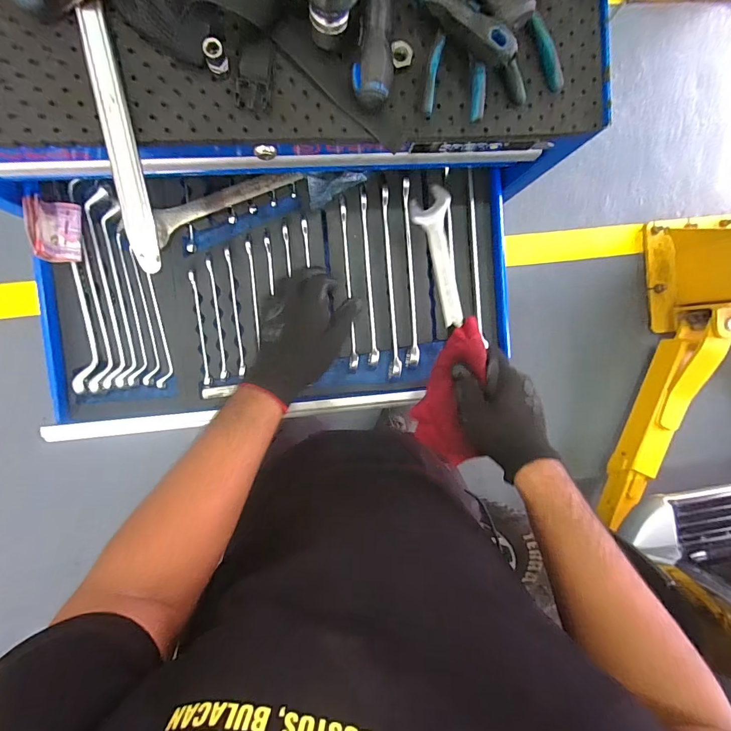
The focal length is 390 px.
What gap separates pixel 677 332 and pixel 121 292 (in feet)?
5.36

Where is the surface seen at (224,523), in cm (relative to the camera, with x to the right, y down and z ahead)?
(-12.6, 14.1, 34.9)

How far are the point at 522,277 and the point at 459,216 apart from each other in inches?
38.64

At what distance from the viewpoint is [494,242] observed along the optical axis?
54.1 cm

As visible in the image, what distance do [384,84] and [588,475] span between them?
1.49 meters

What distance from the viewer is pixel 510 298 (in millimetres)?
1438

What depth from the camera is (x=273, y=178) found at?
50.3cm

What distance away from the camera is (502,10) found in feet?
1.09

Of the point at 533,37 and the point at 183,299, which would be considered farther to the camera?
the point at 183,299

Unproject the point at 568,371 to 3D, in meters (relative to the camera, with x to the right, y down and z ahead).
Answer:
(0.745, 0.021, 1.441)

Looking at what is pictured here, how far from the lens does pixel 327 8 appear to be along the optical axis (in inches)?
12.11

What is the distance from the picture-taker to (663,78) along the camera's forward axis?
1442mm

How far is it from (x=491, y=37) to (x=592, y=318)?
1.30m

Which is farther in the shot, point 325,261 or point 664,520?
point 664,520

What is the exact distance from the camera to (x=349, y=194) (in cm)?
51.4

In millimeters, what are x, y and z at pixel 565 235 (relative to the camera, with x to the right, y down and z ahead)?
(687, -448, 1345)

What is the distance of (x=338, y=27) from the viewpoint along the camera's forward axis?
331mm

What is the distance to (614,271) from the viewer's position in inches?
53.85

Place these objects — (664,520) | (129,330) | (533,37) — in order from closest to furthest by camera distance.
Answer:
(533,37) → (129,330) → (664,520)

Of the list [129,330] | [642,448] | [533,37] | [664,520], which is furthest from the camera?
[642,448]

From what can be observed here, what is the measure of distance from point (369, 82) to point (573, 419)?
1.42 meters

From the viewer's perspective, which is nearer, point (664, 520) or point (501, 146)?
point (501, 146)

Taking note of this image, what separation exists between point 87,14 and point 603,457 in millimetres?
1675
